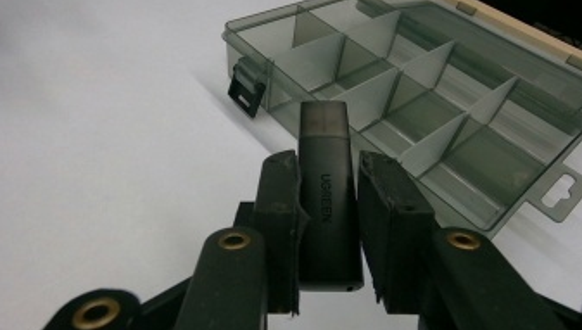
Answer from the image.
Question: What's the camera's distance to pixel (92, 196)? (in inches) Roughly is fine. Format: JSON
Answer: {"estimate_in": 8}

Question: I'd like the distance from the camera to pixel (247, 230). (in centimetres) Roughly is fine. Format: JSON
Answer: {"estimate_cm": 7}

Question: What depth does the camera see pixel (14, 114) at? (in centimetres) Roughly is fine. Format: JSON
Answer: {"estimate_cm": 23}

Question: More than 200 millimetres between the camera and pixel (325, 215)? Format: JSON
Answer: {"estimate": false}

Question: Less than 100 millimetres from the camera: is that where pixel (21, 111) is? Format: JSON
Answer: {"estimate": false}

